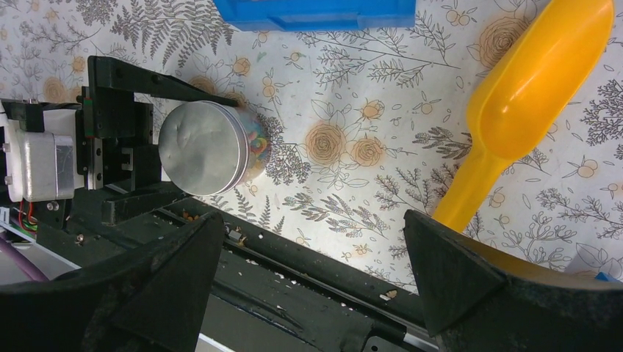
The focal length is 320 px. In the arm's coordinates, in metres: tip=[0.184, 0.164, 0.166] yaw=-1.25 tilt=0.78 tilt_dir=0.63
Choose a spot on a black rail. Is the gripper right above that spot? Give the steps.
Black rail: at (353, 286)
Spot straight below the gripper: (364, 175)
Offset right in the image ≈ -0.014 m
Offset up in the image ≈ -0.124 m
Image right, in the arm's axes = (cos(yaw), sin(yaw)) = (cos(-1.25), sin(-1.25)) = (0.315, -0.949)
Image up, in the arm's axes = (-sin(yaw), cos(yaw)) = (0.949, 0.315)
Move = offset right × image right + offset up × image up = -0.014 × (0.315, -0.949) + (-0.124) × (0.949, 0.315) = (-0.122, -0.026) m
Target = tip + move = (0.184, 0.164) + (-0.122, -0.026) = (0.062, 0.138) m
Distance to move = √((-0.122)² + (-0.026)²) = 0.125 m
Lined up (within 0.02 m)? 0.125 ≥ 0.02, so no
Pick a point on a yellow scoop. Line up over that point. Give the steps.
Yellow scoop: at (529, 95)
Spot straight below the gripper: (364, 175)
Offset right in the image ≈ 0.126 m
Offset up in the image ≈ 0.068 m
Image right, in the arm's axes = (cos(yaw), sin(yaw)) = (cos(-1.25), sin(-1.25)) = (0.315, -0.949)
Image up, in the arm's axes = (-sin(yaw), cos(yaw)) = (0.949, 0.315)
Move = offset right × image right + offset up × image up = 0.126 × (0.315, -0.949) + 0.068 × (0.949, 0.315) = (0.104, -0.098) m
Target = tip + move = (0.184, 0.164) + (0.104, -0.098) = (0.288, 0.066) m
Distance to move = √(0.104² + (-0.098)²) = 0.143 m
Lined up before moving (within 0.02 m)? 0.143 ≥ 0.02, so no
